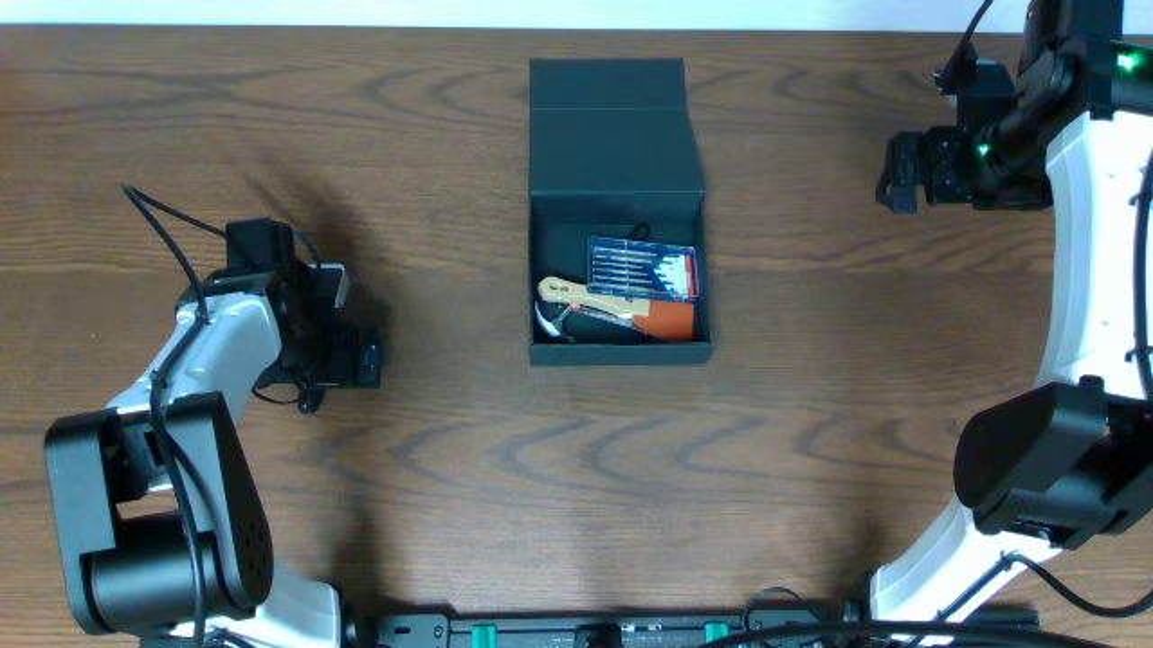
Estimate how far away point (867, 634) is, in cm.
68.9
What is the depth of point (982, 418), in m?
0.527
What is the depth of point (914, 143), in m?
0.703
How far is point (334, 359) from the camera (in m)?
0.824
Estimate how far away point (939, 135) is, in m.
0.684
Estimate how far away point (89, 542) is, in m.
0.446
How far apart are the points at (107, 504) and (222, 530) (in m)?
0.063
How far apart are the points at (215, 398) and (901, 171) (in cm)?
56.1
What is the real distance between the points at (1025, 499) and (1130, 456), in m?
0.069
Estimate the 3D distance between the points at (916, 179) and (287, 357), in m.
0.571
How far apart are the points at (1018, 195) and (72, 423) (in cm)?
70.7
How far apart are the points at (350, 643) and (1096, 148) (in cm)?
66.0
